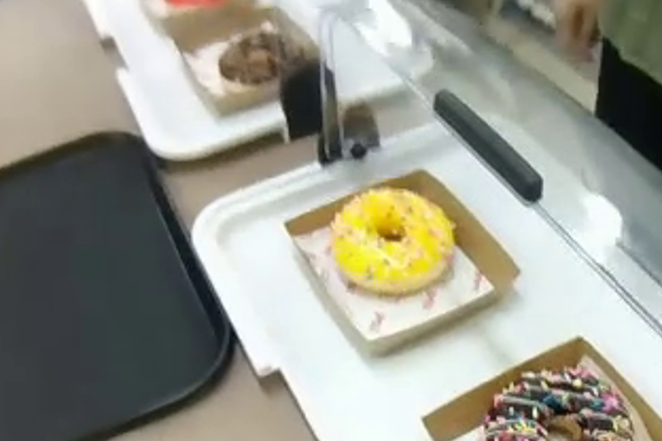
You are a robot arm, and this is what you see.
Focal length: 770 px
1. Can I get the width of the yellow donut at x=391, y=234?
86 millimeters
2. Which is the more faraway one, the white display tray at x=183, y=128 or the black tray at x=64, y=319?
the white display tray
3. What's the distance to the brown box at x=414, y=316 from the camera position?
537 millimeters
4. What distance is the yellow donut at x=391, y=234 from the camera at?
574 millimeters
